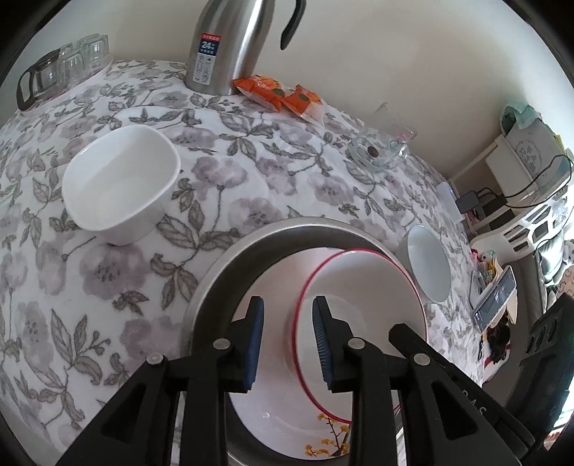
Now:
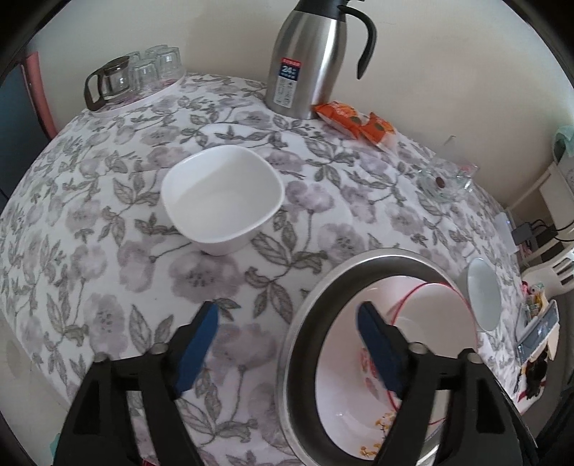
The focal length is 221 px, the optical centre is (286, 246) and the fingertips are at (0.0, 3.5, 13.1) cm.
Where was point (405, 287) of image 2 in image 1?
[321, 258]
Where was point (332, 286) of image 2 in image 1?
[234, 264]
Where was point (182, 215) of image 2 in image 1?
[83, 206]
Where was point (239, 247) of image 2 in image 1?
[144, 233]
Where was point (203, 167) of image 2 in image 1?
[105, 153]
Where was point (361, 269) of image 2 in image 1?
[269, 242]
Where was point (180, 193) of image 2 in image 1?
[83, 183]
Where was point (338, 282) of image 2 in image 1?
[241, 258]
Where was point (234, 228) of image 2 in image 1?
[126, 212]
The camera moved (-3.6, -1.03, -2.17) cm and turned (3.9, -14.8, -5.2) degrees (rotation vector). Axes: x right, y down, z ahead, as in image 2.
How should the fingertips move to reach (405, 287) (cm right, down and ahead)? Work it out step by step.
Match in image 1: (321, 258)
Lens distortion: too large to triangulate
Depth ≈ 18.8 cm
Right of the camera ≈ 11.6 cm
Down from the camera ≈ 4.0 cm
Offset = (right, down, depth) - fingertips = (11.6, 4.0, 18.8) - (0.0, 3.5, 13.1) = (11.6, 0.5, 5.7) cm
If I closed now, would that point be between the fingertips? no
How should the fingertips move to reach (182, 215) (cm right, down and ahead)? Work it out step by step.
Match in image 1: (83, 206)
Lens distortion: too large to triangulate
Depth ≈ 23.2 cm
Right of the camera ≈ -11.9 cm
Down from the camera ≈ -3.6 cm
Offset = (right, down, depth) - fingertips = (-11.9, -3.6, 23.2) - (0.0, 3.5, 13.1) = (-11.9, -7.1, 10.1) cm
If I closed now, would that point be between the fingertips? no
